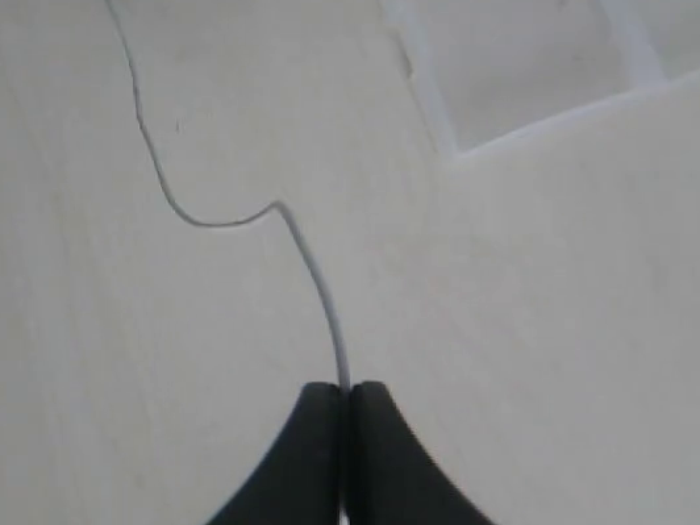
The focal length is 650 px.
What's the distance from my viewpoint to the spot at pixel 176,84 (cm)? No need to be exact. Roughly 26 cm from the viewpoint.
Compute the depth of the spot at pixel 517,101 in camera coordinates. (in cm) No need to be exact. Approximately 27 cm.
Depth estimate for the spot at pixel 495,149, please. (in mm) About 269 mm.
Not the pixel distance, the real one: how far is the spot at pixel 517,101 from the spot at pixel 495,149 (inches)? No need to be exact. That's roughly 1 in.
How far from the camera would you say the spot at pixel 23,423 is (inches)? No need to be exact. 10 in, roughly.
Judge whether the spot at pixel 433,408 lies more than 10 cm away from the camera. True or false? true
